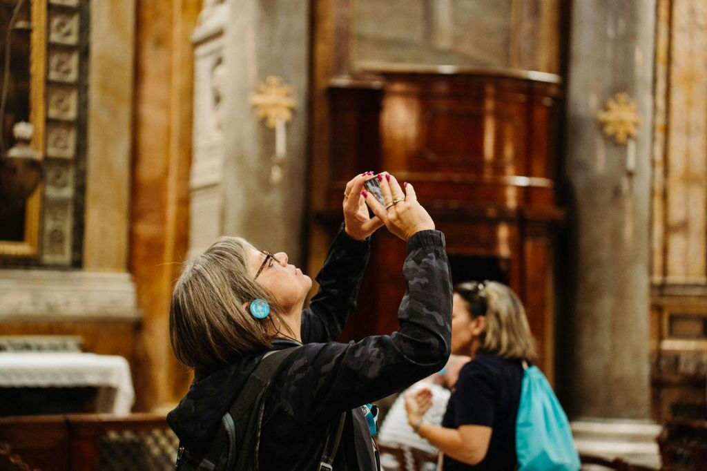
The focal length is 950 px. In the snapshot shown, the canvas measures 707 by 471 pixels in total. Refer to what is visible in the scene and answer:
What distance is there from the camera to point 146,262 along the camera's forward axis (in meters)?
8.48

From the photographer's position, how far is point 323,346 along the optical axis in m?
2.16

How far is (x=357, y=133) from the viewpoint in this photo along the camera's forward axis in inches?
302

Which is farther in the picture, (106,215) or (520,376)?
(106,215)

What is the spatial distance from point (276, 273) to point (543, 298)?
18.1 feet

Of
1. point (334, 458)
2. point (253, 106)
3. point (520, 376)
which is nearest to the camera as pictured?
point (334, 458)

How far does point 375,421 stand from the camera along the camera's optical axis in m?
2.50

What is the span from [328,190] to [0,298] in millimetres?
2770

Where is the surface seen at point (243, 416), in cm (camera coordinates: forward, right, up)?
(215, -25, -41)

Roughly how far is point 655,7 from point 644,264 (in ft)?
7.01

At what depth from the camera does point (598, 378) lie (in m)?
7.64

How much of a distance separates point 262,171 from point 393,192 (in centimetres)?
516

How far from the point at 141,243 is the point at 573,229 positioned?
3.74m

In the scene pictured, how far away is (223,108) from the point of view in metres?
7.75

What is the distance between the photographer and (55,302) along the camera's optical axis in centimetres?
786

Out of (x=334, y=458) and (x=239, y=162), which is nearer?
(x=334, y=458)

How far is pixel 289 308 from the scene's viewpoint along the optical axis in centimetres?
236

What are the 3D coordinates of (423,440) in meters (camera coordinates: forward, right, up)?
(4.66, 0.34, -1.00)

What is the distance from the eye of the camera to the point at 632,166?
301 inches

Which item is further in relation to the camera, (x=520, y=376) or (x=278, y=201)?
(x=278, y=201)

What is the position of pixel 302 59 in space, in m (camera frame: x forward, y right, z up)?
(7.46, -0.40, 1.37)

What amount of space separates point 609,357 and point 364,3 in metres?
3.51

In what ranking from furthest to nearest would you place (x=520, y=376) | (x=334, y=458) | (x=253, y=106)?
1. (x=253, y=106)
2. (x=520, y=376)
3. (x=334, y=458)
